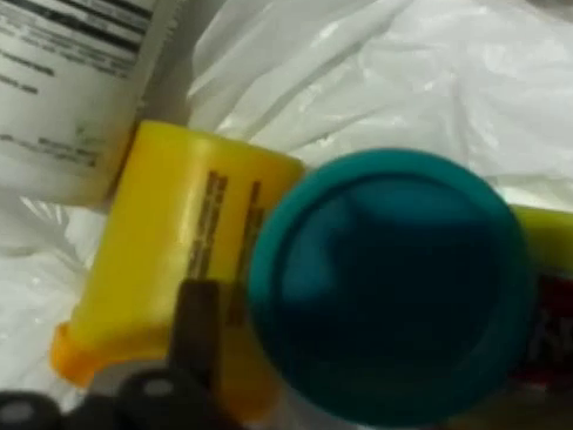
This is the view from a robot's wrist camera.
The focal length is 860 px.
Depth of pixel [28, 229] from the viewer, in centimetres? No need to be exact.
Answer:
Depth: 19 centimetres.
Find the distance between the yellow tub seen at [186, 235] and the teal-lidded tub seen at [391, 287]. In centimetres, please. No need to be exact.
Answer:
They're about 4 centimetres apart.
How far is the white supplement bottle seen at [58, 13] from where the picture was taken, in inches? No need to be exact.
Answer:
6 inches, roughly.
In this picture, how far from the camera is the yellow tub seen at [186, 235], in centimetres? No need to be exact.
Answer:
Approximately 17 centimetres.
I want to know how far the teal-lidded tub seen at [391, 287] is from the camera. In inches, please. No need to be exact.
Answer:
It's about 6 inches away.
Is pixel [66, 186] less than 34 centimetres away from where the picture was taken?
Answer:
yes
